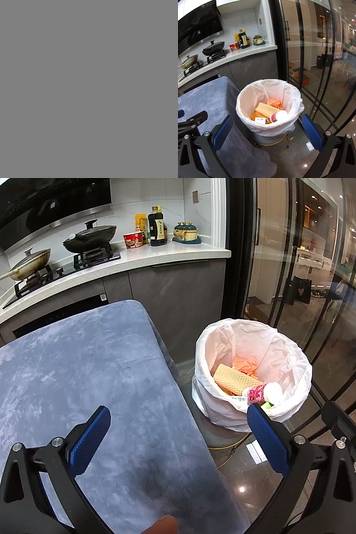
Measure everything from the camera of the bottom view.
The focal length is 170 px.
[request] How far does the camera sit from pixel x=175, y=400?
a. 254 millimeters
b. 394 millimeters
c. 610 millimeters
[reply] a.
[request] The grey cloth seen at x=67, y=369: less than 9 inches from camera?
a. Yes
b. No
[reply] b.
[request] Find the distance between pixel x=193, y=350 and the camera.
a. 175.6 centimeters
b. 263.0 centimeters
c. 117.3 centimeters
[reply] c.
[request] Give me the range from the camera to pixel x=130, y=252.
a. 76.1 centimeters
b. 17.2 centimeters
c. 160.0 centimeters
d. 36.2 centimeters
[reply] a.
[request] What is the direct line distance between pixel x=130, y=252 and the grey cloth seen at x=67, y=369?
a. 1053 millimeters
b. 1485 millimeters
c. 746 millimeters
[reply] c.
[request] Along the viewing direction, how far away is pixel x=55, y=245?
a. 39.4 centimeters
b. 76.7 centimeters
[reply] b.
